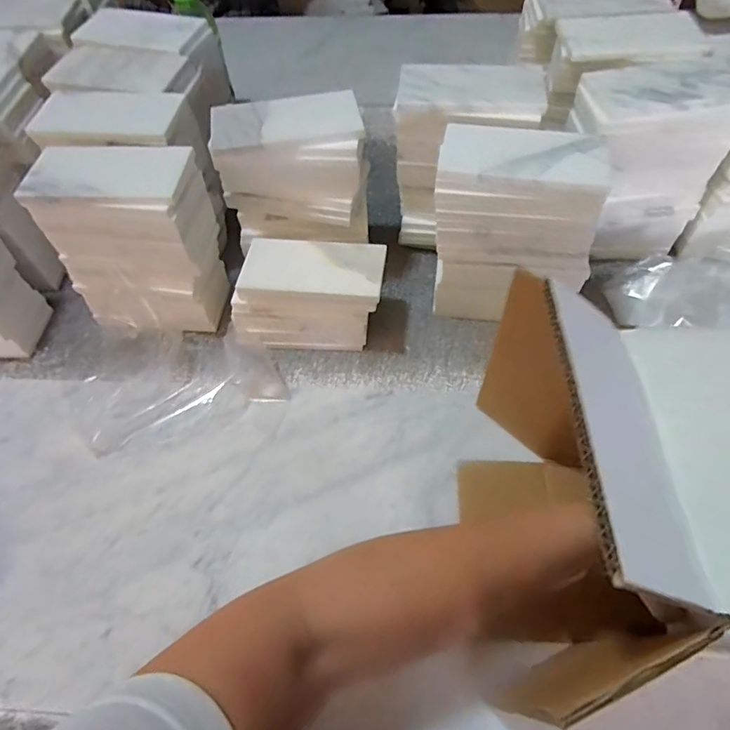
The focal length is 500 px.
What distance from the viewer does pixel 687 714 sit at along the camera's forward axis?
0.387 metres

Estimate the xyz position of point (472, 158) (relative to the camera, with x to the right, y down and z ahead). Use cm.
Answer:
(10.3, -19.7, 47.9)

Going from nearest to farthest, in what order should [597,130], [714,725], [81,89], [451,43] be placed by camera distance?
[714,725] → [597,130] → [81,89] → [451,43]

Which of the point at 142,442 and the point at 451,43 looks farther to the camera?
the point at 451,43

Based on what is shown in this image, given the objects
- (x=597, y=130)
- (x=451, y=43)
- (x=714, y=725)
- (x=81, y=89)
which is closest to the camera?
(x=714, y=725)

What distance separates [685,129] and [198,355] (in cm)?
57.6

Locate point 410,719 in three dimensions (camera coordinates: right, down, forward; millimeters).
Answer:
(34, 268, 380)

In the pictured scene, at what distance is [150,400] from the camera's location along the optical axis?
54.9 centimetres

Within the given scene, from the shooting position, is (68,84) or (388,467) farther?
(68,84)

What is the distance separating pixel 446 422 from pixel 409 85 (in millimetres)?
360

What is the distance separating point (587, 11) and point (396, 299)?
0.425 m

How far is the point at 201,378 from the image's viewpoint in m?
0.575

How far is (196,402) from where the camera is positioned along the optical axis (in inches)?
21.59

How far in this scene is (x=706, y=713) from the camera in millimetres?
386

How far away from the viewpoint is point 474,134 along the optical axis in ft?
1.594

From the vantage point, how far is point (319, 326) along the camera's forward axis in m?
0.570

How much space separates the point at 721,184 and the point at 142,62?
26.94 inches

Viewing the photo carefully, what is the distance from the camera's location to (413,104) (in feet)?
1.714

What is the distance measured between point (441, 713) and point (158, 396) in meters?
0.406

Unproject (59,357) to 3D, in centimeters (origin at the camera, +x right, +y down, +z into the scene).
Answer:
(-36.7, -0.9, 60.2)

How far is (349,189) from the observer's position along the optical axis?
1.759 ft

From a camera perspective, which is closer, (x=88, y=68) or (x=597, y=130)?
(x=597, y=130)

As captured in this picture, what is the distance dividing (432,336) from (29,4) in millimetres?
804
